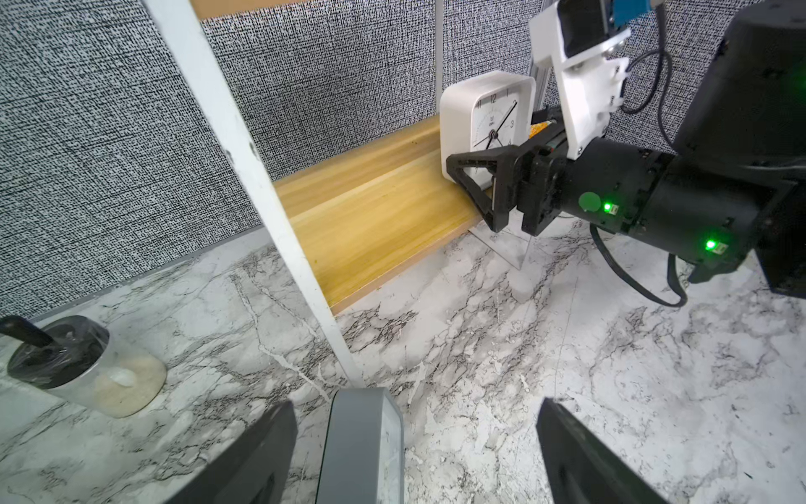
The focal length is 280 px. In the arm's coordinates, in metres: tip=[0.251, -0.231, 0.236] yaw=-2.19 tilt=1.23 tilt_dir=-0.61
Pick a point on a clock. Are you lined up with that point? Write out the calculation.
Clock: at (485, 106)
Where the gripper would land, going straight down: (422, 496)
Offset right in the image ≈ 0.068 m
Offset up in the image ≈ 0.236 m
Image right, in the arm's axes = (cos(yaw), sin(yaw)) = (cos(-2.19), sin(-2.19)) = (-0.580, -0.814)
Image up, in the arm's axes = (-sin(yaw), cos(yaw)) = (0.814, -0.580)
Move = offset right × image right + offset up × image up = 0.068 × (-0.580, -0.814) + 0.236 × (0.814, -0.580) = (0.153, -0.192) m
Goal = tip + move = (0.251, -0.231) + (0.153, -0.192) = (0.404, -0.423) m
Length of the move = √(0.153² + (-0.192)²) = 0.246 m
Lined up (within 0.02 m)? 0.246 ≥ 0.02, so no
